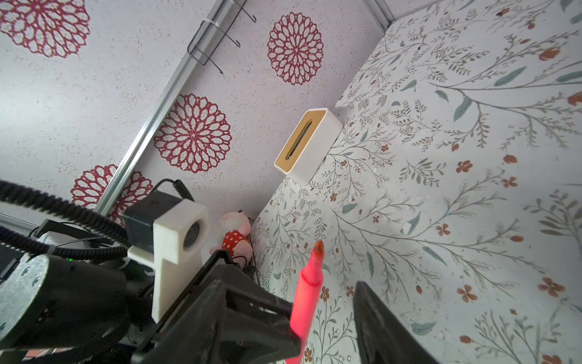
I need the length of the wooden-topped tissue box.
I'd say 17.4 centimetres.
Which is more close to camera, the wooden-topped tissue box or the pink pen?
Going with the pink pen.
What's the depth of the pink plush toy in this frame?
I'd say 58.3 centimetres.
